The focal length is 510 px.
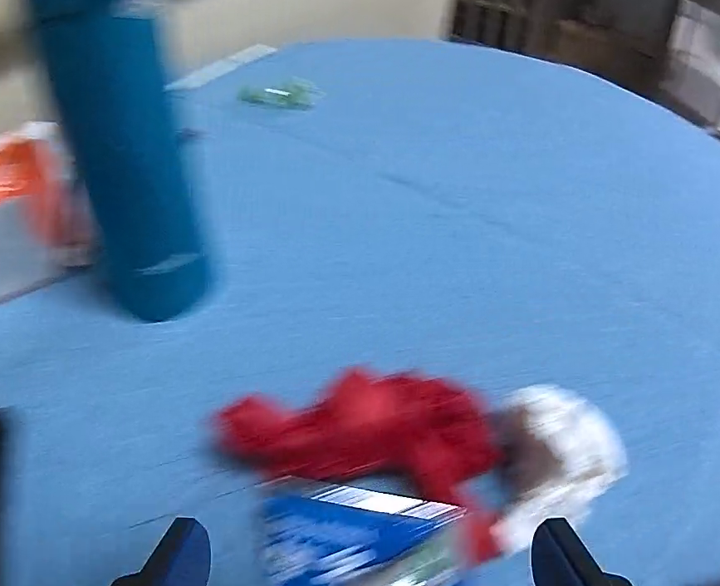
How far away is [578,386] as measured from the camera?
0.784 feet

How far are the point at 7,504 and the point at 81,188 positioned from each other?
0.501 feet

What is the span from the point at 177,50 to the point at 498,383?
550 millimetres

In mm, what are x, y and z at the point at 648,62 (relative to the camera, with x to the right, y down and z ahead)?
(914, -800, 1356)

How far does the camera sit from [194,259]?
10.15 inches

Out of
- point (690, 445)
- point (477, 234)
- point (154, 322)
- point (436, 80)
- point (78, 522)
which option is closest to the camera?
point (78, 522)

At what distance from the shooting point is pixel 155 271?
0.248 metres

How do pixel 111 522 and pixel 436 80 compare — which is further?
pixel 436 80

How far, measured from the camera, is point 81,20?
0.510 ft

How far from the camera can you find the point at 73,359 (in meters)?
0.245

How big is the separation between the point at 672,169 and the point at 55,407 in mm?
541

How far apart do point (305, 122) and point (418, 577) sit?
0.386 m

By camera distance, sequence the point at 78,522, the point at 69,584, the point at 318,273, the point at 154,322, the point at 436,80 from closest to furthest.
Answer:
the point at 69,584, the point at 78,522, the point at 154,322, the point at 318,273, the point at 436,80

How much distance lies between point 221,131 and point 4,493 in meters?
0.341

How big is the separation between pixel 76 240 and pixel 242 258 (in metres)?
0.118

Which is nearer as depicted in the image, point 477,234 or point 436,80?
point 477,234

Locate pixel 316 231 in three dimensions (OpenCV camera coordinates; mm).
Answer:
(-27, -39, 320)

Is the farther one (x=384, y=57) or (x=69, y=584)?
(x=384, y=57)

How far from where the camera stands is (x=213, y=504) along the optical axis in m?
0.190

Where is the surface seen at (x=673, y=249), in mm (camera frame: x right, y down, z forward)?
(234, -43, 333)

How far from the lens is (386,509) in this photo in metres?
0.168

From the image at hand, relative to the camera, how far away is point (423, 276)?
292 mm

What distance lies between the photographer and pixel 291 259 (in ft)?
0.988
